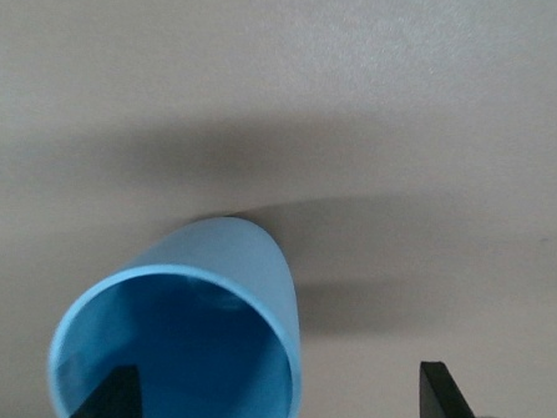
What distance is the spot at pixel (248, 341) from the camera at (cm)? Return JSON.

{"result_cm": 22.8}

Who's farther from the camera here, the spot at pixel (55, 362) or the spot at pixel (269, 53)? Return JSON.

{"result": "spot at pixel (269, 53)"}

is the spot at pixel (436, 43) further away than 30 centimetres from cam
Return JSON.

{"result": false}

